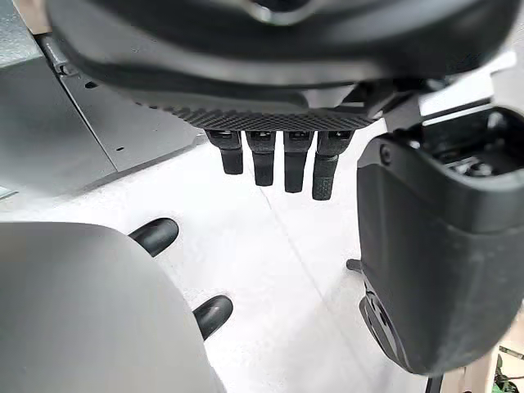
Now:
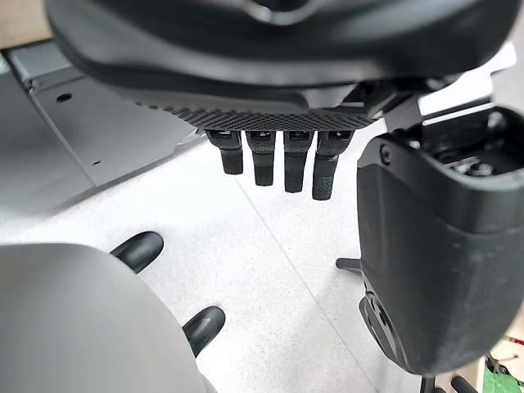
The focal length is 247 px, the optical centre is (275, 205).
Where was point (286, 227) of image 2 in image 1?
[299, 224]
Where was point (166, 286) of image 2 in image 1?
[178, 272]
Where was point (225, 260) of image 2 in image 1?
[236, 252]
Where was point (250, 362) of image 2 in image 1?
[254, 353]
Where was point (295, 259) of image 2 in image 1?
[306, 256]
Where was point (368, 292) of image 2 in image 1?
on the gripper
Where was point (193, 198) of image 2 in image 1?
[209, 189]
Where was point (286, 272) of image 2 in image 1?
[296, 268]
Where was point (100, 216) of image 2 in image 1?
[120, 201]
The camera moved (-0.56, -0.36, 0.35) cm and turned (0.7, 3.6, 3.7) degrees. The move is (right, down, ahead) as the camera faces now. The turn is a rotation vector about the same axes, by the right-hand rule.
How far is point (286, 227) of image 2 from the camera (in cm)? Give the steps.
In image 1: (299, 224)
Lens distortion: small
Without the rotation = (299, 224) rotated by (-0.7, -3.6, -3.7) degrees = (285, 226)
Disparity in x = 285 - 286 = -1 px, too small to triangulate
Depth ≈ 70.2 cm
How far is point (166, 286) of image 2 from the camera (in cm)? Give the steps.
In image 1: (178, 272)
Lens distortion: small
Without the rotation = (178, 272) rotated by (-0.7, -3.6, -3.7) degrees = (164, 284)
Disparity in x = 164 - 166 = -2 px, too small to triangulate
Depth ≈ 54.7 cm
